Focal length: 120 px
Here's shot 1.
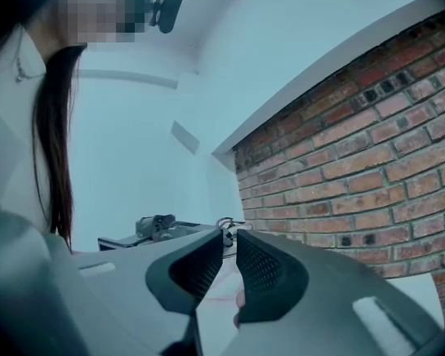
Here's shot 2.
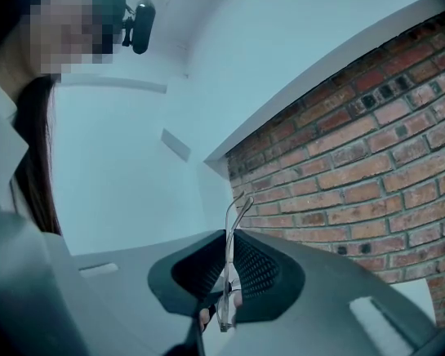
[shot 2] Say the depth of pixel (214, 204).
approx. 69.5 centimetres
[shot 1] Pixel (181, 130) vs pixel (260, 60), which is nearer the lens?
pixel (260, 60)
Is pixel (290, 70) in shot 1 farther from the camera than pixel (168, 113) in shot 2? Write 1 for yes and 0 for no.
0
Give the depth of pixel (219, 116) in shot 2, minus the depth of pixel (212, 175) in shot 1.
-19.2 centimetres
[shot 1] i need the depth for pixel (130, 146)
approx. 63.5 centimetres
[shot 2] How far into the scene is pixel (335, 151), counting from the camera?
approx. 28.3 centimetres
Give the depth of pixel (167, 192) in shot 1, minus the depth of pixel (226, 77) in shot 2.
21.0 centimetres
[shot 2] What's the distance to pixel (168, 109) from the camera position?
approx. 75.5 centimetres
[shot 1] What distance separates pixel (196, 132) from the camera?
approx. 74.9 centimetres
